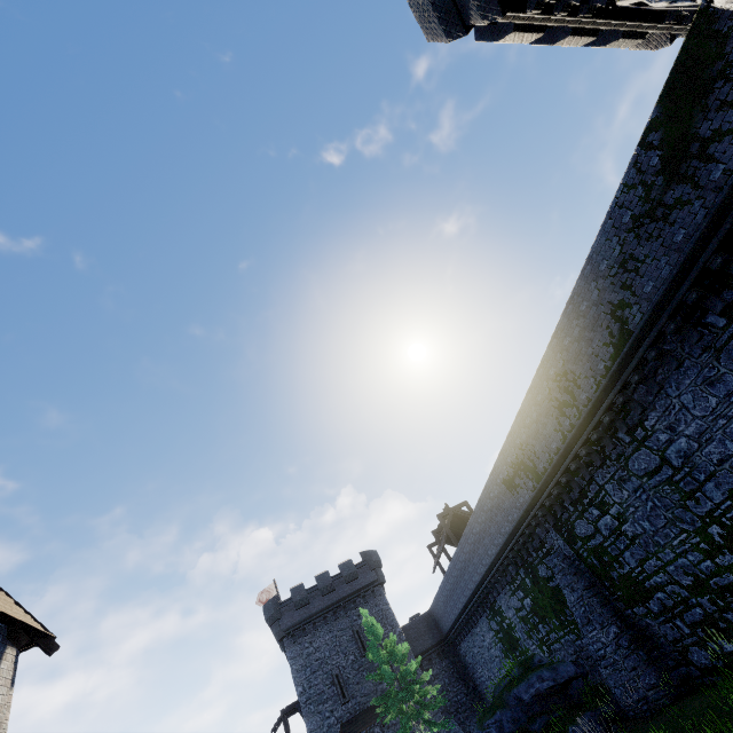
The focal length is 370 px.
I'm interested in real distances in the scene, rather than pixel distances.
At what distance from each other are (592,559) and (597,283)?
1209 cm

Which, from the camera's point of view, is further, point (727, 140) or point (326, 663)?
point (326, 663)

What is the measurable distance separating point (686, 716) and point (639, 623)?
3854mm

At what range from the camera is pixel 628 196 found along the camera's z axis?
10391 mm

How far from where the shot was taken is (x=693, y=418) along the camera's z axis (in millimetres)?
10914

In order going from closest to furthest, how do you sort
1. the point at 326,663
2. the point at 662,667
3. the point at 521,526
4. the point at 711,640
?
1. the point at 711,640
2. the point at 662,667
3. the point at 521,526
4. the point at 326,663

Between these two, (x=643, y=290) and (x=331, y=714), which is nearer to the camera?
(x=643, y=290)

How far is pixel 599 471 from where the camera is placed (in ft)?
47.3

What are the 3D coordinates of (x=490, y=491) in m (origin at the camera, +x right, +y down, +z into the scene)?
(7.05, 7.12, 20.80)

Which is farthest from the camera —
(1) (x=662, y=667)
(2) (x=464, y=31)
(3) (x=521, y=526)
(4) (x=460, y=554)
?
(4) (x=460, y=554)

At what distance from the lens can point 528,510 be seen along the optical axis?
60.0ft

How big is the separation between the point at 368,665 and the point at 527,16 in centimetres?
4147

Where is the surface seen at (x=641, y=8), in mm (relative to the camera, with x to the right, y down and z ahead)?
(8496, -11040, 11305)

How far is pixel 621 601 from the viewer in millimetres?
15227

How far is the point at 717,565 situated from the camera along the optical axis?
11.4 m

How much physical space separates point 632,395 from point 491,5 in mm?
12182

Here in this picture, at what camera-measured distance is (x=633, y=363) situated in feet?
38.1

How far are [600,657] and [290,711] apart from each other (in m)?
30.6

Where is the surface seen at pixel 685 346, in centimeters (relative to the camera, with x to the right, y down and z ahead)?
(921, -58, 1058)

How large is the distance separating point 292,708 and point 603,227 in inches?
1654

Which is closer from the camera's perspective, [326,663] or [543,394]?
[543,394]

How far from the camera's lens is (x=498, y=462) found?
19.3 metres

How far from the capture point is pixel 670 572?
42.3 ft
